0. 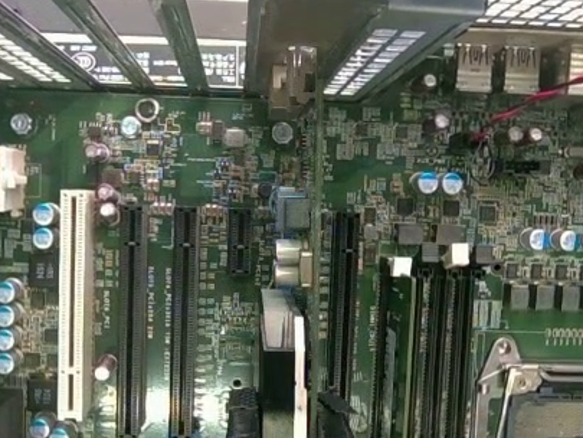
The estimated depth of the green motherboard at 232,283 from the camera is 221 millimetres.
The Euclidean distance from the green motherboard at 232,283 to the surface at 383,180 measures 72 millimetres.
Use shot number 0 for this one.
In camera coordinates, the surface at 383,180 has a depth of 226 millimetres.
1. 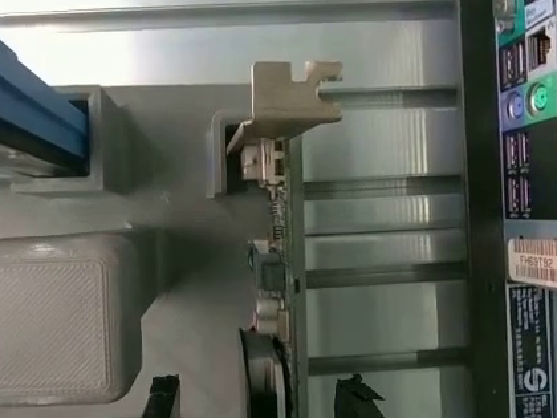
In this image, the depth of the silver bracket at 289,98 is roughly 109 millimetres.
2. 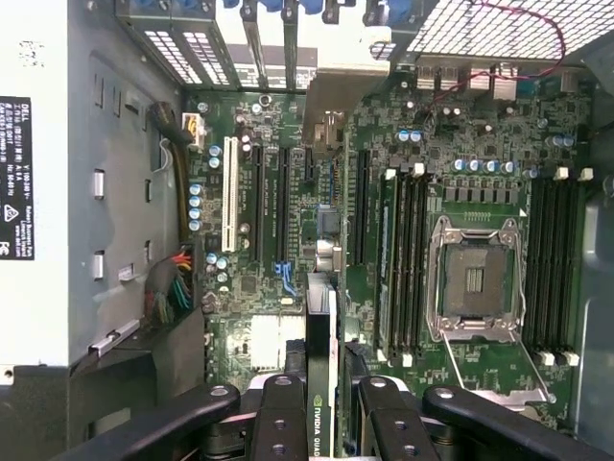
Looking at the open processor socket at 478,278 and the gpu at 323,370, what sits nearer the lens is the gpu.
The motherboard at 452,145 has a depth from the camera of 300 millimetres.
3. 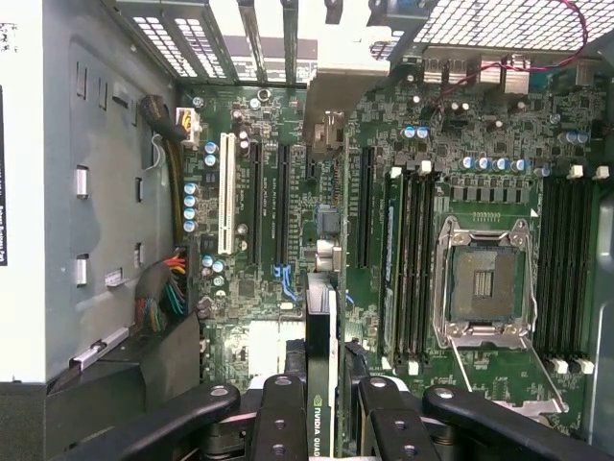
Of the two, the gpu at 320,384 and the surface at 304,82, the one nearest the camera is the gpu at 320,384.
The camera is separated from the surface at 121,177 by 199 millimetres.
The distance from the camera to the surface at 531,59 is 256 millimetres.
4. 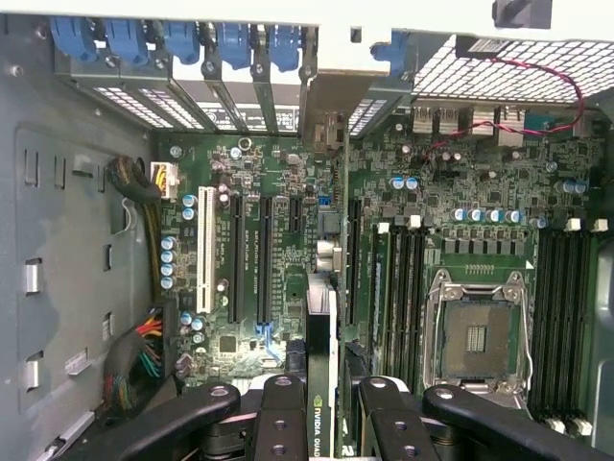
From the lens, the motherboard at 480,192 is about 273 millimetres away.
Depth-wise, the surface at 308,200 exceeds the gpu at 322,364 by 140 millimetres.
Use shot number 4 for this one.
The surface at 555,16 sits 119 millimetres from the camera.
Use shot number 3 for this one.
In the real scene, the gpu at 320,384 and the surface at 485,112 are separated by 252 millimetres, point to point.
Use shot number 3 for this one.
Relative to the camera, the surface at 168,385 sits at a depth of 206 millimetres.
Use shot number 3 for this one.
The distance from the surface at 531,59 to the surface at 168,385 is 311 millimetres.
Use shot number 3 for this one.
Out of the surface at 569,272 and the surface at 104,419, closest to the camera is the surface at 104,419.
